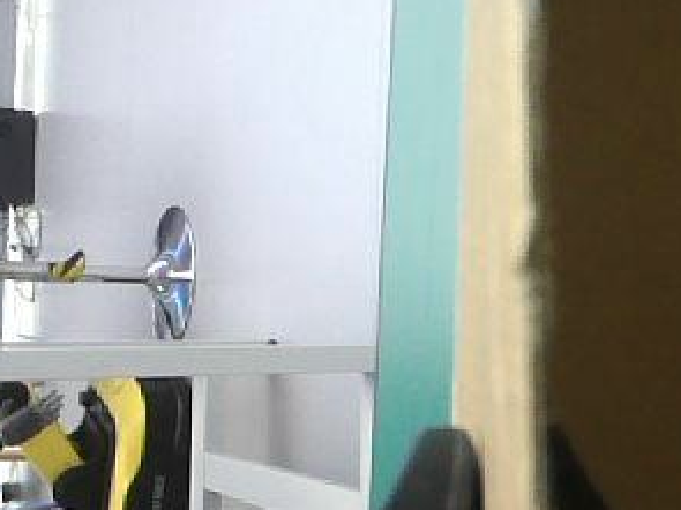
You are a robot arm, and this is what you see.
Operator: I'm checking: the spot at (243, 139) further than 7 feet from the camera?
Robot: yes
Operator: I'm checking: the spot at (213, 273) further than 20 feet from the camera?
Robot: no
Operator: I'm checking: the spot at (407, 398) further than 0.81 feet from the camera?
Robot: yes
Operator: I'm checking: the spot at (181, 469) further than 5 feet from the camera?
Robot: yes
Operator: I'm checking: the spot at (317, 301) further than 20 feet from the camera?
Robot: no
